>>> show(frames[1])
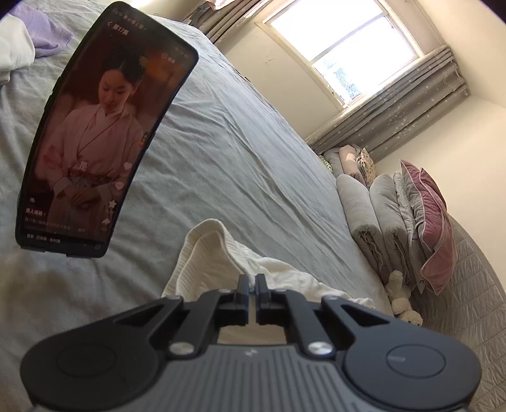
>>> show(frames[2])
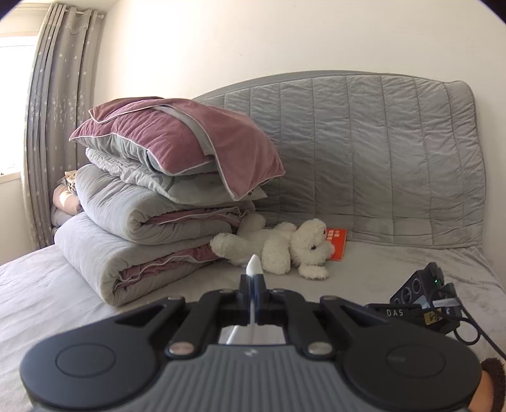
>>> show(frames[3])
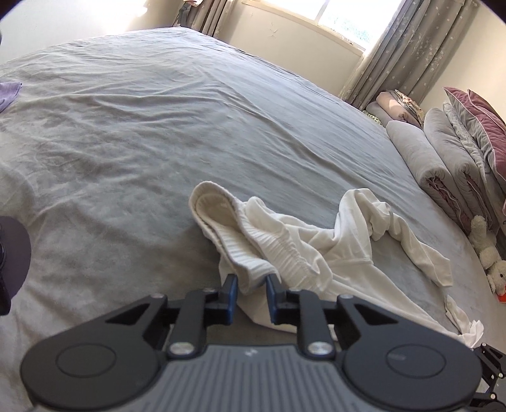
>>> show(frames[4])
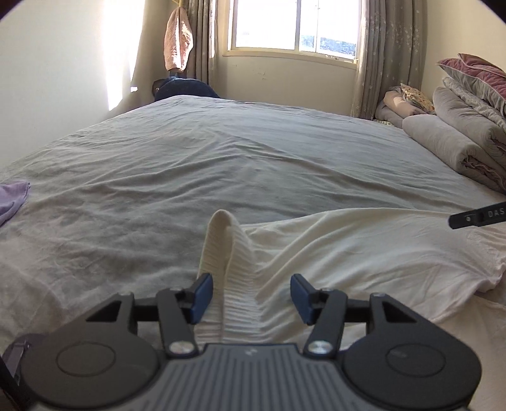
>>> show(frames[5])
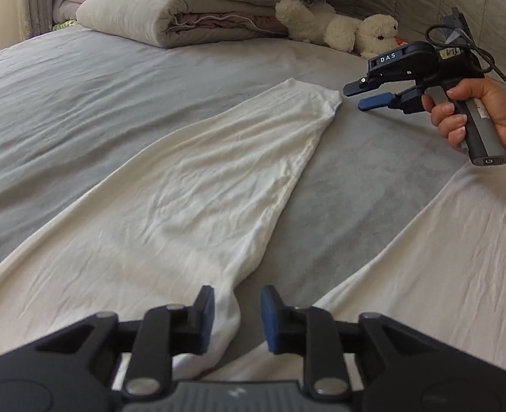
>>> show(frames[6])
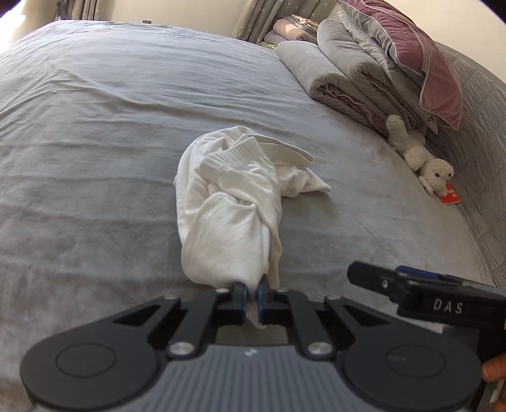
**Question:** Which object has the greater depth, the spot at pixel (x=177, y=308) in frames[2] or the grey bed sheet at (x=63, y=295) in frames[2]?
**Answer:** the grey bed sheet at (x=63, y=295) in frames[2]

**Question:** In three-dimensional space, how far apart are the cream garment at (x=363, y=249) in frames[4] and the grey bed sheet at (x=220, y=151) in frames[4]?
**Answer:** 31.8 cm

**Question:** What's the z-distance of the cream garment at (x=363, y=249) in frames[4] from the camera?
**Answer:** 22.1 cm

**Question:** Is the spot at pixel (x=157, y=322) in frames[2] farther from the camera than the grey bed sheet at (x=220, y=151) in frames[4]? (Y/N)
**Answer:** N

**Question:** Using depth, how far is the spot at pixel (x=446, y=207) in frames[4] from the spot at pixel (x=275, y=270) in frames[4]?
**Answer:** 38.4 cm

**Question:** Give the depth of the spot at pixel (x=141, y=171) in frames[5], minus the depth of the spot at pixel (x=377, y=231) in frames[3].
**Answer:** -4.3 cm

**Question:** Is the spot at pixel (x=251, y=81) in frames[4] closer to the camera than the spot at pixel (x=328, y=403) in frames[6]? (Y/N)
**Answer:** N

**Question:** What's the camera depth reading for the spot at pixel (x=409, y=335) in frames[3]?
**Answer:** 5.8 cm

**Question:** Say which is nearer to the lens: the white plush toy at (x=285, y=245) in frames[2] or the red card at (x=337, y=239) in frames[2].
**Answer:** the white plush toy

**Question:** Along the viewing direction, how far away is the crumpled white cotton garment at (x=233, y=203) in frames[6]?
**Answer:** 19.0 cm

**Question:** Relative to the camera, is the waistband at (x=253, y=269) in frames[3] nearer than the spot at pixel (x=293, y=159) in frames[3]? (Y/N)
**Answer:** Y

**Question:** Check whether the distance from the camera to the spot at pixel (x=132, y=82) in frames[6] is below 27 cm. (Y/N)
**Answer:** N

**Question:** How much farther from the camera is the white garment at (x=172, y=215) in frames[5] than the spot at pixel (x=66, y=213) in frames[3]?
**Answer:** 7.5 cm

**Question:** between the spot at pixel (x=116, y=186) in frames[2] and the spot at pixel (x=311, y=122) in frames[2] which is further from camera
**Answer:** the spot at pixel (x=311, y=122) in frames[2]

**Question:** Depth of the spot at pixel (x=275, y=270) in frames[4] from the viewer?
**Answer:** 16.9 cm

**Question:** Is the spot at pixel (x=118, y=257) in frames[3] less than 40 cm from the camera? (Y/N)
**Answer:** Y

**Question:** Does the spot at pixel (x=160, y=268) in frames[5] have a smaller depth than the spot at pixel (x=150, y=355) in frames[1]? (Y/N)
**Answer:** N

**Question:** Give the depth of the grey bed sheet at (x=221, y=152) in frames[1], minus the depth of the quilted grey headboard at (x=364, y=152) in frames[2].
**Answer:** -27.0 cm

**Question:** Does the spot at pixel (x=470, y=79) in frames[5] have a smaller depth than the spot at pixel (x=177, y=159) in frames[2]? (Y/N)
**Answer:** Y

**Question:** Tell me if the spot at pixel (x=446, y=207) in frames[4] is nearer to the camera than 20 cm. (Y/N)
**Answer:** N

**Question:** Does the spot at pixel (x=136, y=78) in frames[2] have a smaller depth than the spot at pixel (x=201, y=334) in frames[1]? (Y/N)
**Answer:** N

